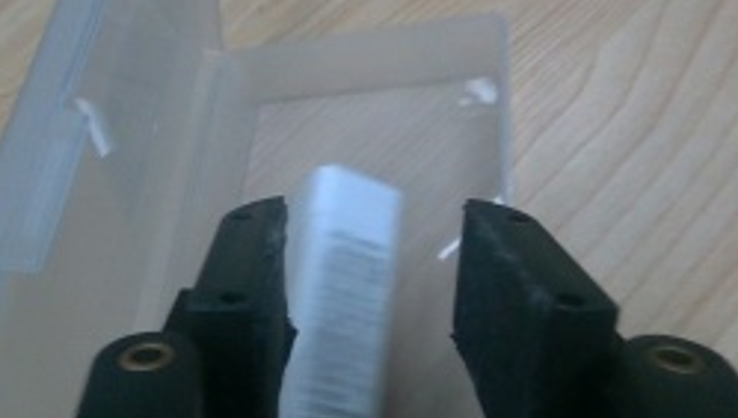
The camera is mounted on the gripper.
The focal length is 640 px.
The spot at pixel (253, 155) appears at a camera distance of 172 mm.
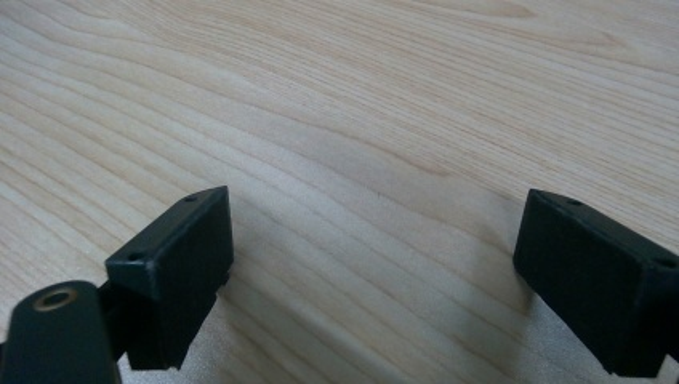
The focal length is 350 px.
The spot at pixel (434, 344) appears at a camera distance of 89 mm.
